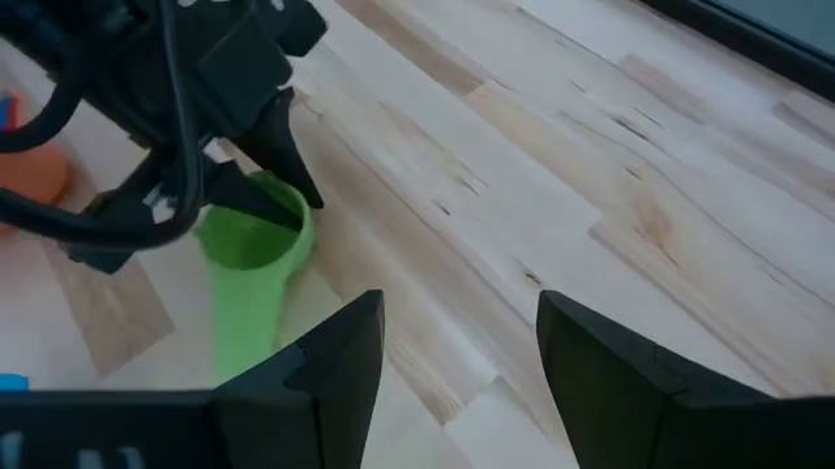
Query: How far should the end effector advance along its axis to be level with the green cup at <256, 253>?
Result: 16.3 centimeters
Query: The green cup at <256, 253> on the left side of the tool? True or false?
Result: true
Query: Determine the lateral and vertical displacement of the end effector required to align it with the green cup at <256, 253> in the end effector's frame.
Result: left by 12.2 centimeters, then down by 5.2 centimeters
